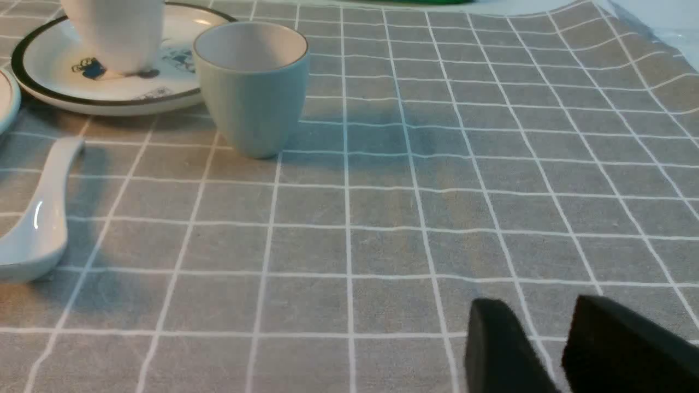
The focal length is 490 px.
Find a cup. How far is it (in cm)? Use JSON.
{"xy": [250, 87], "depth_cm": 30.3}
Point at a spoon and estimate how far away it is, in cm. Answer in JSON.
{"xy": [38, 218], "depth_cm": 29.4}
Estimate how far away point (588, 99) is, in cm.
45.6
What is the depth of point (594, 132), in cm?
41.5
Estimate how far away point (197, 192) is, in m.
0.326
